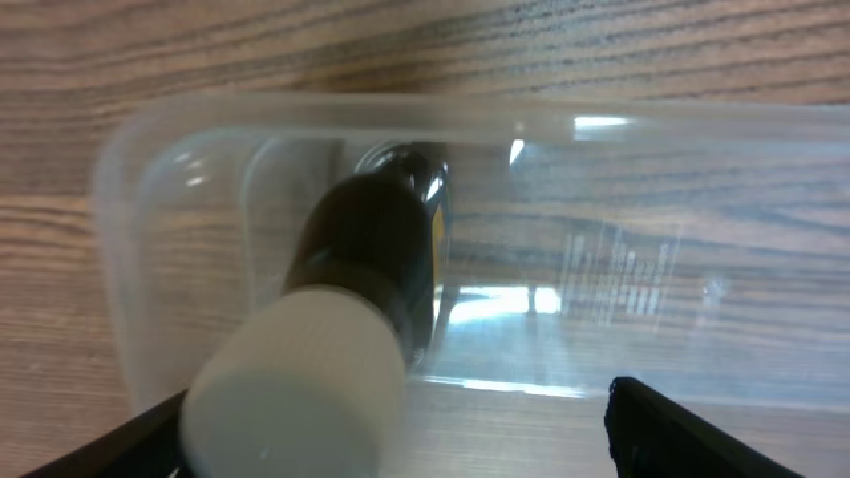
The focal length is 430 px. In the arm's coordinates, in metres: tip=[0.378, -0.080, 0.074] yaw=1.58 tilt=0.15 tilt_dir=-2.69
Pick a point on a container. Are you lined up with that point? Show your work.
Container: pixel (647, 264)
Spot straight below the gripper: (438, 262)
Error right in the image ~ 0.081 m
Error up in the image ~ 0.001 m
Image right, in the arm's axes = (cos(yaw), sin(yaw)) = (cos(1.58), sin(1.58)) = (-0.009, 1.000)
Image up, in the arm's axes = (-sin(yaw), cos(yaw)) = (-1.000, -0.009)
Move = error right * image right + error up * image up = 0.081 * (-0.009, 1.000) + 0.001 * (-1.000, -0.009) = (-0.002, 0.081) m
New position = tip + move = (0.378, -0.080) + (-0.002, 0.081) = (0.376, 0.001) m
Length of the move = sqrt((-0.002)**2 + 0.081**2) = 0.081 m
Lined up (within 0.02 m)? 0.081 >= 0.02, so no
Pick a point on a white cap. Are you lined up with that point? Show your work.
White cap: pixel (296, 396)
Spot straight below the gripper: (438, 262)
Error right in the image ~ -0.014 m
Error up in the image ~ 0.024 m, after correcting for the viewing angle (in raw pixels, the point is below the landing spot)
Image right, in the arm's axes = (cos(yaw), sin(yaw)) = (cos(1.58), sin(1.58)) = (-0.009, 1.000)
Image up, in the arm's axes = (-sin(yaw), cos(yaw)) = (-1.000, -0.009)
Move = error right * image right + error up * image up = -0.014 * (-0.009, 1.000) + 0.024 * (-1.000, -0.009) = (-0.024, -0.014) m
New position = tip + move = (0.378, -0.080) + (-0.024, -0.014) = (0.354, -0.094) m
Length of the move = sqrt((-0.024)**2 + (-0.014)**2) = 0.028 m
Lined up (within 0.02 m)? 0.028 >= 0.02, so no
